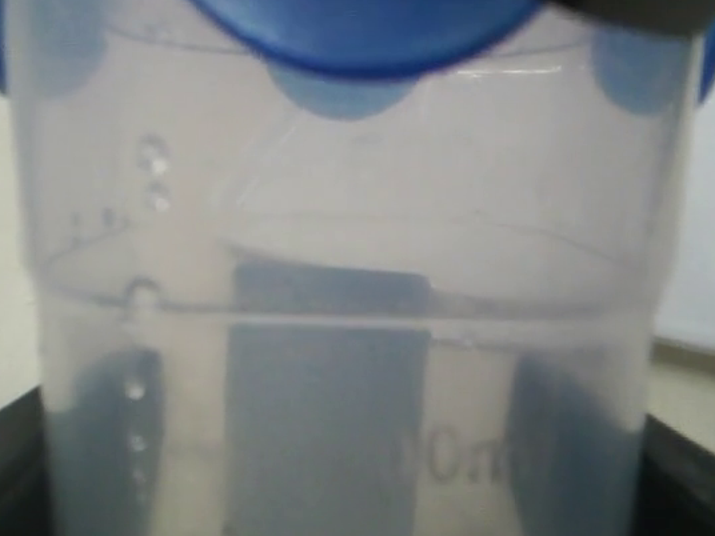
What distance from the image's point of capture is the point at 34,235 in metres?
0.273

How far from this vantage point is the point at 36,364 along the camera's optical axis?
226 millimetres

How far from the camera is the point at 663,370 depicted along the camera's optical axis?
214mm

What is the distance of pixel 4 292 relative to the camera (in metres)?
0.250

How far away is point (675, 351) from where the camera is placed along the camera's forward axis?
21.9 centimetres

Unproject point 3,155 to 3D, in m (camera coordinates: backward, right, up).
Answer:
(-0.313, -0.170, 0.054)

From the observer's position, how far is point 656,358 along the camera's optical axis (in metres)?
0.217

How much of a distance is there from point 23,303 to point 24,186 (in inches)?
2.74

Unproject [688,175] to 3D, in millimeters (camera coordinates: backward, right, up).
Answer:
(-280, 139, 39)

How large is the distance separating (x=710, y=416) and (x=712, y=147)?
14.3cm

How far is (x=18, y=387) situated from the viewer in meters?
0.219

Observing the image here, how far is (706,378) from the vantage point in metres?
0.211

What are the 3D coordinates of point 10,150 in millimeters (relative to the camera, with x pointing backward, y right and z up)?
(-316, -168, 57)

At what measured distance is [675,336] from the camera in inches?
8.74
